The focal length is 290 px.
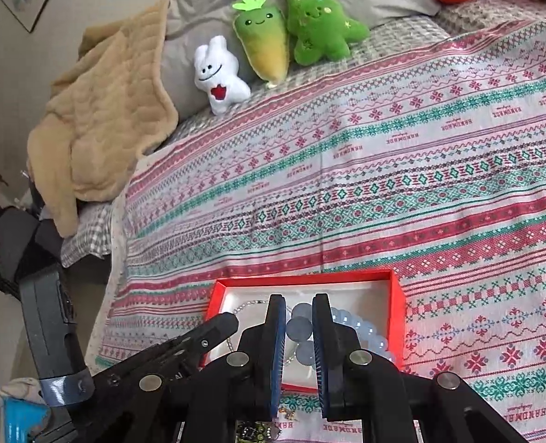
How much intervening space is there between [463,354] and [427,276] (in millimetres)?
79

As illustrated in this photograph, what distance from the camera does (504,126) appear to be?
9.25 inches

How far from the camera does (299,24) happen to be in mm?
493

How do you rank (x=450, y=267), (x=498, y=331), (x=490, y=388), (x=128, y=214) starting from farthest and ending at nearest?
(x=128, y=214) > (x=450, y=267) > (x=498, y=331) > (x=490, y=388)

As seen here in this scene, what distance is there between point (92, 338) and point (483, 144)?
2.786ft

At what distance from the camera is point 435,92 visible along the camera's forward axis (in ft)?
0.978

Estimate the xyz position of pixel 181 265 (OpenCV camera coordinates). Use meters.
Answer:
(-0.144, 0.068, 0.431)

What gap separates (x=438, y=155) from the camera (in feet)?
0.907

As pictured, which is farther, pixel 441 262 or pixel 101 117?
pixel 101 117

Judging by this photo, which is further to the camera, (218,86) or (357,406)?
(218,86)

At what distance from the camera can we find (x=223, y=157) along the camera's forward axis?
1.621 ft

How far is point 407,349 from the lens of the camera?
19.9 centimetres

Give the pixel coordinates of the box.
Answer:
(397, 312)

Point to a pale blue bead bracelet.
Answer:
(355,326)

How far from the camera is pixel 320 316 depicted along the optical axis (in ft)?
0.338

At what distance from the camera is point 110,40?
77.9 cm

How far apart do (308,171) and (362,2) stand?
46.7cm

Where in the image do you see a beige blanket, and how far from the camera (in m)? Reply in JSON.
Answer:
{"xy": [100, 122], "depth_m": 0.855}

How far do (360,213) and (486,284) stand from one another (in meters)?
0.144

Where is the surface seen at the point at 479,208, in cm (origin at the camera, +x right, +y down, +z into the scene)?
(18.8, -1.4, 21.2)
